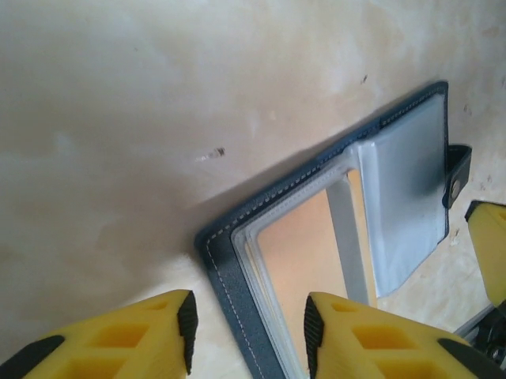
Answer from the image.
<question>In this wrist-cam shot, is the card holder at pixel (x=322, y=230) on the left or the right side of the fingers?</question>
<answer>right</answer>
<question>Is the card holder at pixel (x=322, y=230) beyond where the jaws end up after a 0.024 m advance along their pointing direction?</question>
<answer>Yes.</answer>
